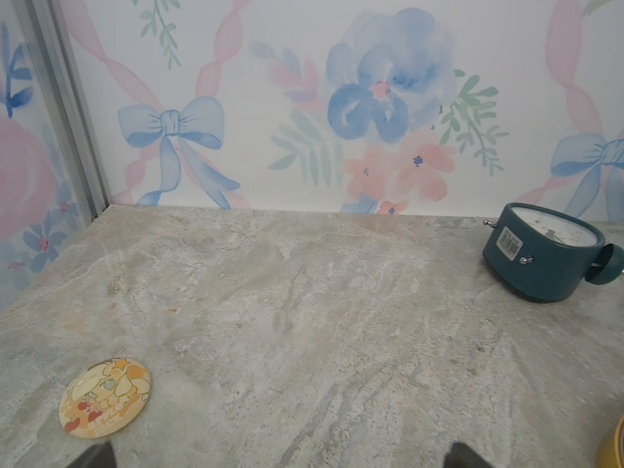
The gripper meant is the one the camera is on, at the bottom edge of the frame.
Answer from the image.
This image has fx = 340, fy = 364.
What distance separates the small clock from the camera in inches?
11.6
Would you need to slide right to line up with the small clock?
Yes
